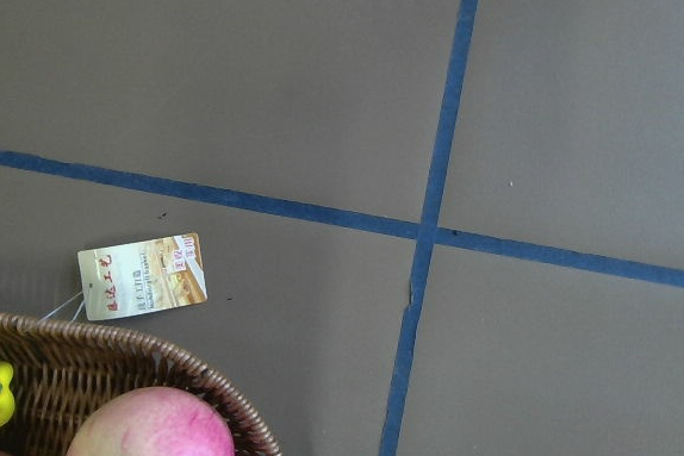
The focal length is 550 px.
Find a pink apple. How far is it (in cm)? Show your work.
Pixel: (154, 430)
Edge pixels: (79, 429), (228, 429)
Size in pixels = 228 − 79 = 149 px
Real size ≈ 7.1 cm
Distance from the camera = focal length × real size ÷ size in pixels = 550 × 7.1 ÷ 149 = 26.2 cm
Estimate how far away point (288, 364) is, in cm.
33.3
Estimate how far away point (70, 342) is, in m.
0.305
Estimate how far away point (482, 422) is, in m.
0.327
